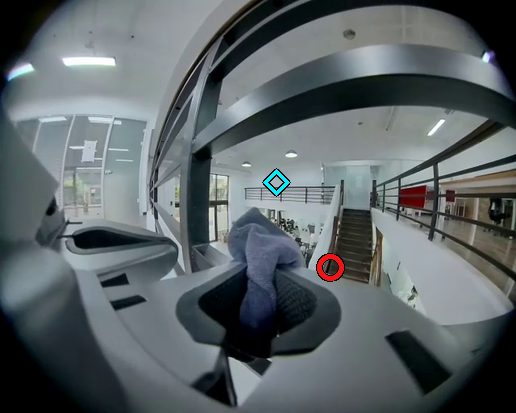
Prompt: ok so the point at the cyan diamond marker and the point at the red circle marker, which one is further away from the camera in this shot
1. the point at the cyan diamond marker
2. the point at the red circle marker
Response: 1. the point at the cyan diamond marker

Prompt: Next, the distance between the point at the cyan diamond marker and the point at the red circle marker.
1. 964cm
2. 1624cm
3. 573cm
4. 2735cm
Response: 3. 573cm

